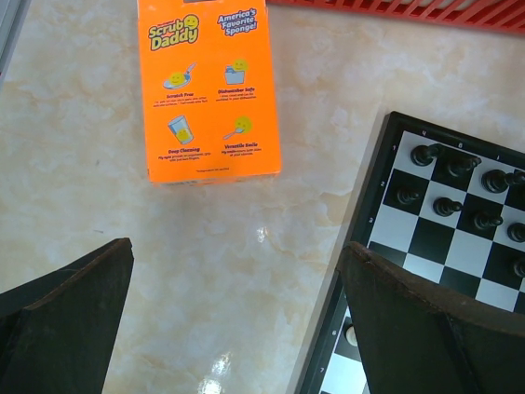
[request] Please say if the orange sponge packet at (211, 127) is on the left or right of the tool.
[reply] left
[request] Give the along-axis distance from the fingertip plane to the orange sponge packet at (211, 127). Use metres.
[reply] 0.142 m
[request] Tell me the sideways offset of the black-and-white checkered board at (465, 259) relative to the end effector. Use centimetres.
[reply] right: 18.9 cm
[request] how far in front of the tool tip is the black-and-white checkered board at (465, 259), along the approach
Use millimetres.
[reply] 76 mm
